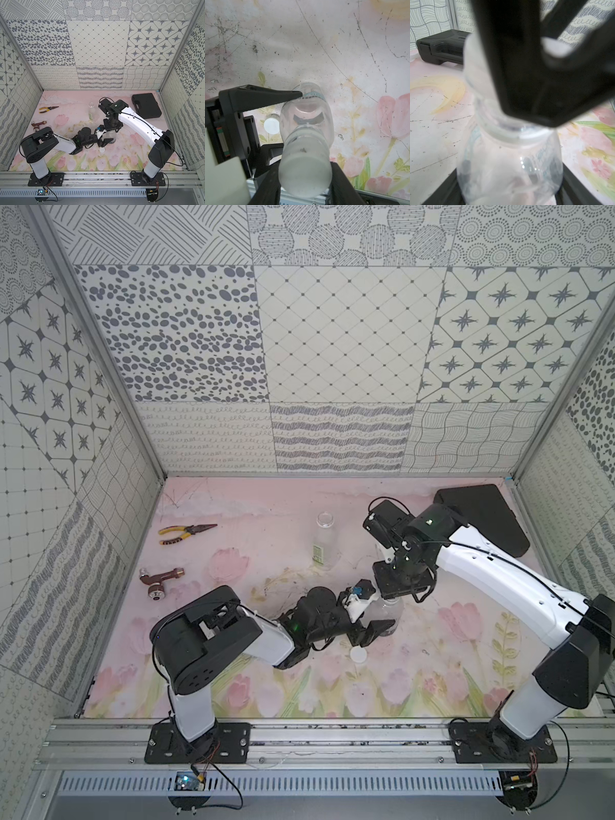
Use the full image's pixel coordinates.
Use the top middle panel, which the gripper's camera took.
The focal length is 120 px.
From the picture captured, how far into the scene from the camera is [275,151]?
18.9 centimetres

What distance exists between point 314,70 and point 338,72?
1.85 inches

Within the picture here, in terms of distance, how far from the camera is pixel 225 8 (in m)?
0.206

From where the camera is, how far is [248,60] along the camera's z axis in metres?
0.234

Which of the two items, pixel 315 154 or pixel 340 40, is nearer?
pixel 315 154

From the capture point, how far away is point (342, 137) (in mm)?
287

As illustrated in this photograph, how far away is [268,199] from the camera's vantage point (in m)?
0.070

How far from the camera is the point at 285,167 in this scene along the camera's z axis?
0.083m

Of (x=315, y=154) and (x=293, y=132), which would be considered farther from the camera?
(x=293, y=132)

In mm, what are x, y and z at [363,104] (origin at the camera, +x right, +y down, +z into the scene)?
(118, 3, 261)

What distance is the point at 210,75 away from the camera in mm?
244

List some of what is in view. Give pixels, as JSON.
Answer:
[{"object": "shorter bottle", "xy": [305, 124]}, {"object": "label", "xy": [313, 95]}]

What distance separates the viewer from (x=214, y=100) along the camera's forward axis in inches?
4.50

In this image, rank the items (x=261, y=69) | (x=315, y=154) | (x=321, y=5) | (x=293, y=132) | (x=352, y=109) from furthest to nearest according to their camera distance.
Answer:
1. (x=352, y=109)
2. (x=261, y=69)
3. (x=321, y=5)
4. (x=293, y=132)
5. (x=315, y=154)

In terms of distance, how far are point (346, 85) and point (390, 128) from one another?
140 millimetres

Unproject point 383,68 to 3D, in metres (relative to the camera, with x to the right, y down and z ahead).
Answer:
(0.147, -0.061, 0.238)

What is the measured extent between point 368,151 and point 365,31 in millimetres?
245

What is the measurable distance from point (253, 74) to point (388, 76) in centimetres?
26.9
